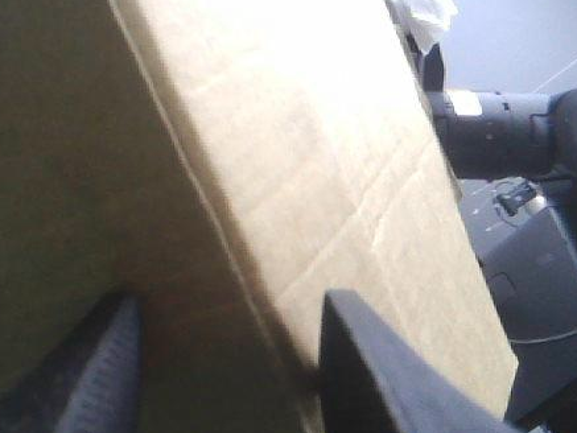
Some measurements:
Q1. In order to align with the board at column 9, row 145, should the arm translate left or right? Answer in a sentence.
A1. Horizontally, the board at column 9, row 145 is offset from the gripper to the left.

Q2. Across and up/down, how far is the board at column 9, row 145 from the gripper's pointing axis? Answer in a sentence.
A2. To line the gripper up with the board at column 9, row 145 in its own frame, it should move 3.9 cm left and 3.5 cm up.

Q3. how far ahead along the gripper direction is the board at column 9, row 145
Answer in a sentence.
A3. The forward distance from the fingertips along the gripper's pointing direction to the board at column 9, row 145 is 0.7 cm.

